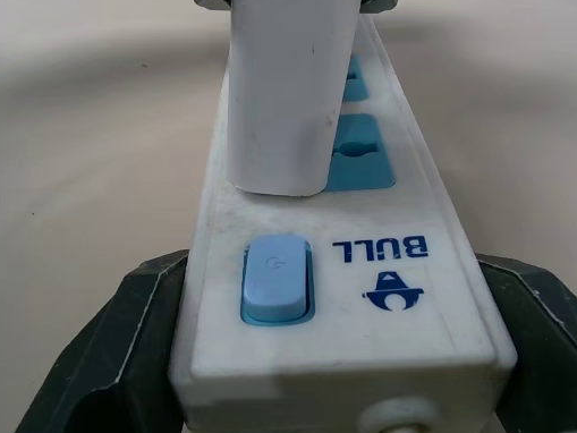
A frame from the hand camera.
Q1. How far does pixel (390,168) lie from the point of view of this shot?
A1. Depth: 3.8 inches.

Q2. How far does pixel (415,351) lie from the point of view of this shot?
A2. Depth: 2.6 inches.

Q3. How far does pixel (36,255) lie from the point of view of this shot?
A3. Depth: 5.3 inches.

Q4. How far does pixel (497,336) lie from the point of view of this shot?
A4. Depth: 2.6 inches.

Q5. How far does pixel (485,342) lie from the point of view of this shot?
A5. Depth: 2.6 inches.

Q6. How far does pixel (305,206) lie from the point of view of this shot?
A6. Depth: 3.5 inches.

